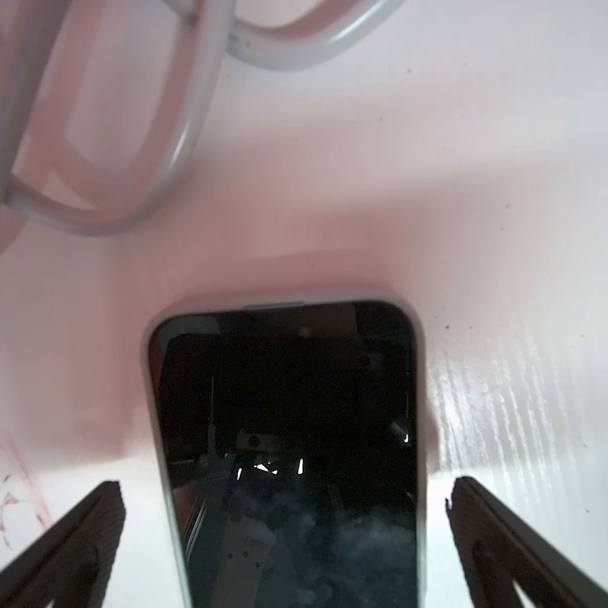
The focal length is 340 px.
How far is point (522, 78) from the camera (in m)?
0.08
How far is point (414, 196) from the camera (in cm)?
8.8
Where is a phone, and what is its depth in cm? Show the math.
Pixel: (285, 387)
Edges: (160, 459), (423, 451)
Span in pixels = √((423 − 160)² + (459 − 451)²) = 263 px
True span ≈ 7.3 cm
Depth = focal length × true span ÷ span in pixels = 340 × 7.3 ÷ 263 = 9.4 cm
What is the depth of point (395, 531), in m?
0.10
